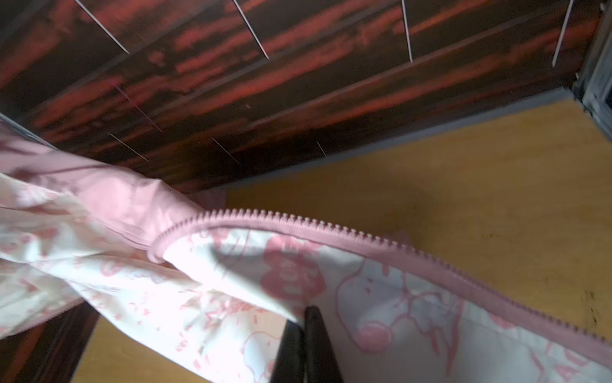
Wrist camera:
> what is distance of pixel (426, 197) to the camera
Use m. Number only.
0.477
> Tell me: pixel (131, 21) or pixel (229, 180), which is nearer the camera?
pixel (131, 21)
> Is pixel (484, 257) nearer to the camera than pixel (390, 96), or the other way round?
pixel (484, 257)
